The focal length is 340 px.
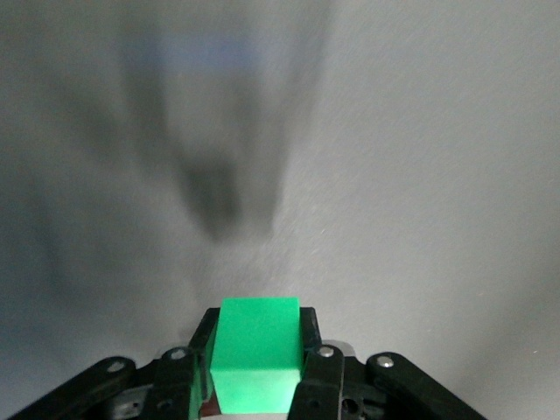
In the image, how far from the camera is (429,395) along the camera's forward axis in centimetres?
9.3

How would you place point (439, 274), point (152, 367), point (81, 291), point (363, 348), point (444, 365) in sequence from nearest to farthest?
1. point (152, 367)
2. point (81, 291)
3. point (439, 274)
4. point (363, 348)
5. point (444, 365)

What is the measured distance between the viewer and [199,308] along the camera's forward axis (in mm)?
231

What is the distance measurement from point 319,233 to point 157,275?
10.5 centimetres

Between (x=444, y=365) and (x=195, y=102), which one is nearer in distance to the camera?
(x=195, y=102)

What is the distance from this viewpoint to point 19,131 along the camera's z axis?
0.16m

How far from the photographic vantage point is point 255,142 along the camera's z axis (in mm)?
172

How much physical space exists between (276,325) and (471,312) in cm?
19.5

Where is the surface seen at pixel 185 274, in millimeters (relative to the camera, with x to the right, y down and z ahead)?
(-61, 38, 214)

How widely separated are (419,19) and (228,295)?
188 millimetres

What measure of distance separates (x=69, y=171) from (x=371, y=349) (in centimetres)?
24.7

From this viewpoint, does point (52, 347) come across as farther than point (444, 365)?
No

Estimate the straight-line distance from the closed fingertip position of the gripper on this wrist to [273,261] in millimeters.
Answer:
60

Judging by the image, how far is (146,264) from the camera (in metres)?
0.21

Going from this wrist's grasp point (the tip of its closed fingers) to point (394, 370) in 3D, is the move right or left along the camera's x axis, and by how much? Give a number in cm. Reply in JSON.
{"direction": "right", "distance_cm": 4.5}

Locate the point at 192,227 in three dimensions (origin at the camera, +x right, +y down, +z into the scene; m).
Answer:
(-0.052, 0.008, 0.196)

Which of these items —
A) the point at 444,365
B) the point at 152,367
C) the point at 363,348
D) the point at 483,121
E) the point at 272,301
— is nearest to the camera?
the point at 152,367

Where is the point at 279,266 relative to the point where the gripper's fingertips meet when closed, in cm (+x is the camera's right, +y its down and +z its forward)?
(0.8, -2.8, 5.4)

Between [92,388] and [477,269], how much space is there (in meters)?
0.24

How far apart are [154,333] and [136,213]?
4.00 inches

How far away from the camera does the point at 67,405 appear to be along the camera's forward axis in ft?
0.30

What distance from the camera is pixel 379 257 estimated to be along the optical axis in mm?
223

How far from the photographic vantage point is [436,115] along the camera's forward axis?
173 millimetres

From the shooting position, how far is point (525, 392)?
34.0cm

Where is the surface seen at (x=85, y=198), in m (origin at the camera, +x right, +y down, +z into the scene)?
(-0.105, -0.008, 0.179)

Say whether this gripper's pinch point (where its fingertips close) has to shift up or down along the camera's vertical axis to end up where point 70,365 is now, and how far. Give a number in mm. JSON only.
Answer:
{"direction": "down", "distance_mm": 51}

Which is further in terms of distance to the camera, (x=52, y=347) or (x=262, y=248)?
(x=52, y=347)
